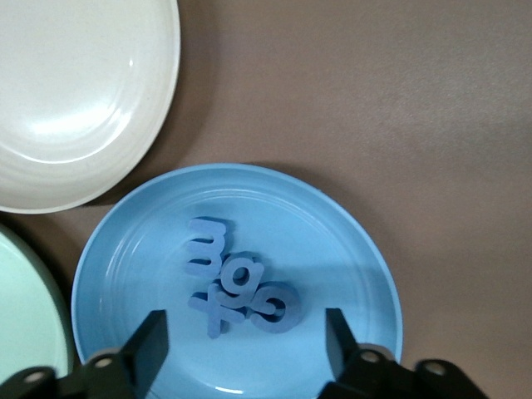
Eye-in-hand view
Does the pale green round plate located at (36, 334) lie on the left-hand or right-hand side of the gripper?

The answer is left.

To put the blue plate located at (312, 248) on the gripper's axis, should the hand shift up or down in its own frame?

In gripper coordinates, the vertical direction toward the blue plate located at (312, 248) is up.

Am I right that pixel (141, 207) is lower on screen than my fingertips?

No.

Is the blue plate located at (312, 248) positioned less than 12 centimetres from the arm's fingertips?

Yes.

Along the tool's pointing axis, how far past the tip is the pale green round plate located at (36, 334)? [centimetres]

Estimated 5.9 centimetres.

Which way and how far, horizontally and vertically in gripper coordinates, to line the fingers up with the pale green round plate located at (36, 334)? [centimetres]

It's 15.3 centimetres to the left and 4.2 centimetres down in the gripper's frame.

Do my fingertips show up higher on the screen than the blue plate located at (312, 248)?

No.

